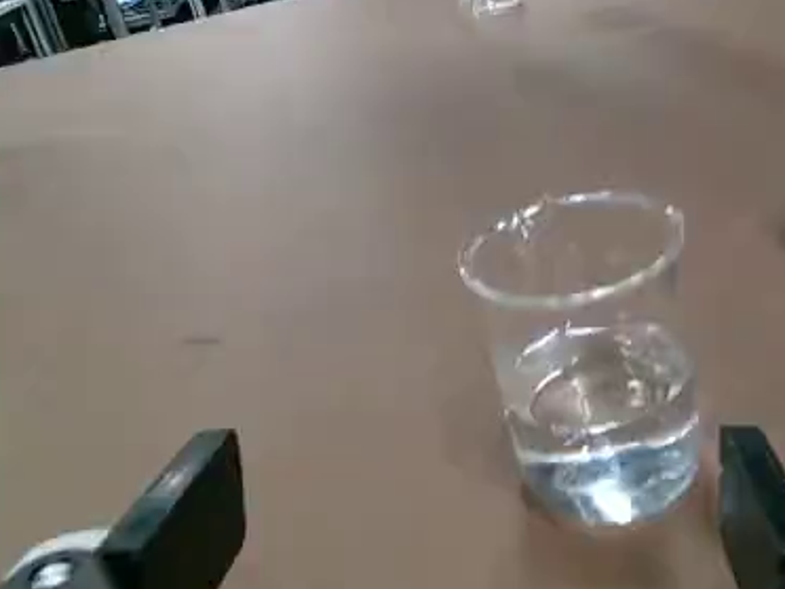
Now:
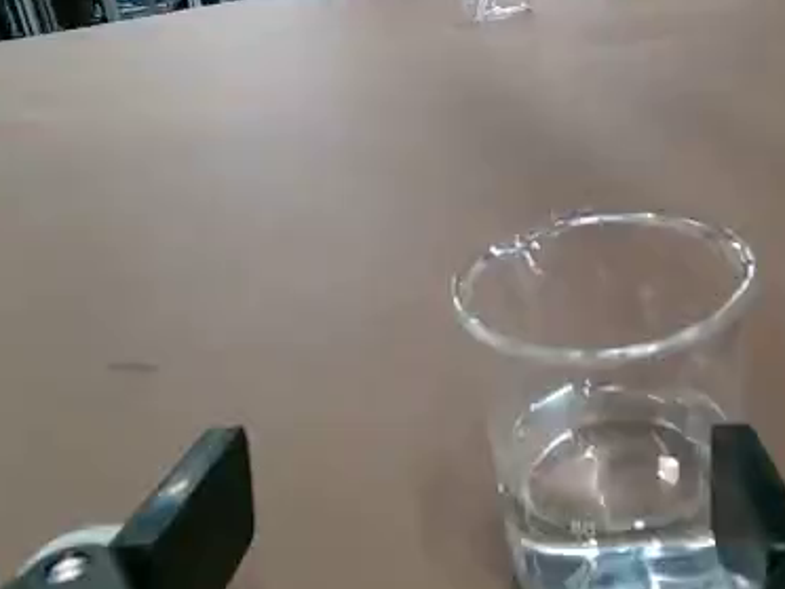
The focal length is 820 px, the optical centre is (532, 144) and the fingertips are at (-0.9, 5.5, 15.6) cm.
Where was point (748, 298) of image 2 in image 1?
[679, 249]
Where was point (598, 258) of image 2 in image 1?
[568, 228]
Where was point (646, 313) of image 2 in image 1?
[606, 265]
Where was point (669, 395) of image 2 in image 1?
[629, 329]
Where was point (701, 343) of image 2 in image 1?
[647, 283]
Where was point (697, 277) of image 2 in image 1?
[643, 236]
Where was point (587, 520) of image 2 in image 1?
[576, 430]
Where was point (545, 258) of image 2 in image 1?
[531, 231]
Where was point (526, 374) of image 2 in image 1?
[513, 311]
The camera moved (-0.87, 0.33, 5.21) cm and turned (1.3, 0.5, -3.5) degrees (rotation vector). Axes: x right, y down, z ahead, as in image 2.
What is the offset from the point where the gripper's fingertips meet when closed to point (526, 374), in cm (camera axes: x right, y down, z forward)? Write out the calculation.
In image 1: (513, 311)
Lens distortion: small
Without the rotation = (513, 311) rotated by (-1.3, -0.5, 3.5) degrees = (495, 329)
Shift in y = 329 - 374 = -45 px
Pixels from centre = 329 - 144 = 185 px
Depth = (focal length * move down - pixels from centre * move ahead) / shift = (820 * 0.33 - 185 * 5.21) / (-45) = (270.6 - 963.85) / (-45) = -693.25 / (-45) = 15.4 cm
Right of the camera = (x - centre x) * depth / focal length = (526 - 532) * 15.4 / 820 = -0.1 cm
Down from the camera = (y - centre y) * depth / focal length = (374 - 144) * 15.4 / 820 = 4.3 cm
From the fingertips = (right, down, depth) - fingertips = (-0.1, 4.3, 15.4) - (-0.9, 5.5, 15.6) = (0.8, -1.2, -0.2) cm
Between the fingers? maybe
